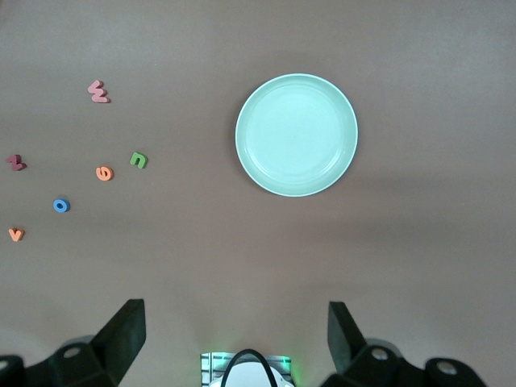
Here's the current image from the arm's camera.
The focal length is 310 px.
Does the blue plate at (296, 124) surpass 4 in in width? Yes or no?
Yes
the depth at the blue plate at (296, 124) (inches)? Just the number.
20.5
